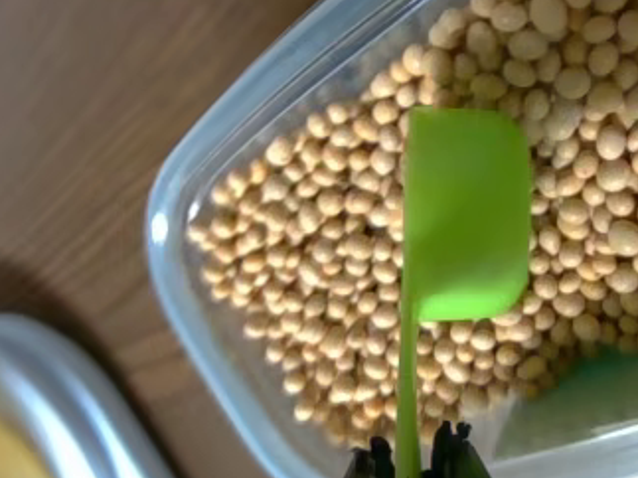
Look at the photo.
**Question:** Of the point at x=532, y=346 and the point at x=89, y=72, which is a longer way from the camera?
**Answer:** point at x=89, y=72

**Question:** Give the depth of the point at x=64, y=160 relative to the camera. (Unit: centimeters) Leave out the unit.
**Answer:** 30.7

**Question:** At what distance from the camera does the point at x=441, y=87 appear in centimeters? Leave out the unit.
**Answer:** 14.4

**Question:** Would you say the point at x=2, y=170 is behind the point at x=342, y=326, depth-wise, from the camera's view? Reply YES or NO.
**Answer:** YES

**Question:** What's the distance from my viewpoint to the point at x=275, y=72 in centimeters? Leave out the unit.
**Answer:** 14.3

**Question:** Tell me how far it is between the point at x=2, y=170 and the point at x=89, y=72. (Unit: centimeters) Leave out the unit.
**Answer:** 8.9

